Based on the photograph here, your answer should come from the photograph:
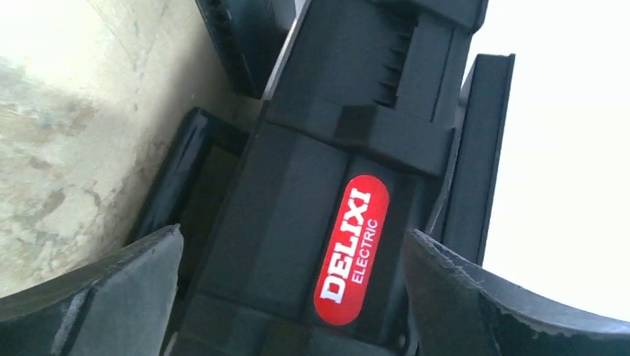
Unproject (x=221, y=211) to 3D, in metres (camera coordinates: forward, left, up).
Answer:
(0.202, 0.049, -0.017)

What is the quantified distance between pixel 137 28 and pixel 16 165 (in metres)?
0.09

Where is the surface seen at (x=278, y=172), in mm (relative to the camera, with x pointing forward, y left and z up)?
(208, 20, 3)

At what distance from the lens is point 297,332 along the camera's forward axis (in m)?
0.18

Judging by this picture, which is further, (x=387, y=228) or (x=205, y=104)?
(x=205, y=104)

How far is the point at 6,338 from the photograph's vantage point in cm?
6.1

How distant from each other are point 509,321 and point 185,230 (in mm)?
236

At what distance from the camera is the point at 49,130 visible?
0.540 feet

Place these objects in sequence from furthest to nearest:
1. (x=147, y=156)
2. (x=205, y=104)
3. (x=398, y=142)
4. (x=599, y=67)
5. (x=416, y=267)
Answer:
(x=599, y=67) > (x=205, y=104) > (x=147, y=156) > (x=398, y=142) > (x=416, y=267)

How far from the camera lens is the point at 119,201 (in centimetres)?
22.8

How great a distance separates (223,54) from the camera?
29.0 centimetres

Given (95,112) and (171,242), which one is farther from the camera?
(95,112)

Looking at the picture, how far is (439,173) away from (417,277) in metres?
0.09

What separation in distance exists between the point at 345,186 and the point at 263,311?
0.08m

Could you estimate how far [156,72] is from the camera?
0.742 ft

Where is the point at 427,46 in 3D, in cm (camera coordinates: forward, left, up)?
(23.0, -6.8, 7.9)

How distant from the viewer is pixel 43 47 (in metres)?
0.15

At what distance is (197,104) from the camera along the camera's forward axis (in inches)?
11.35

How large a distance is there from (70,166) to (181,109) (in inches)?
3.84

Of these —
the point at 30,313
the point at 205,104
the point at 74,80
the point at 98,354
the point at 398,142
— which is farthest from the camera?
the point at 205,104

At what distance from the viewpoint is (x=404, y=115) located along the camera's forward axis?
21.0 cm

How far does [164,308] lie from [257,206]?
0.270 feet
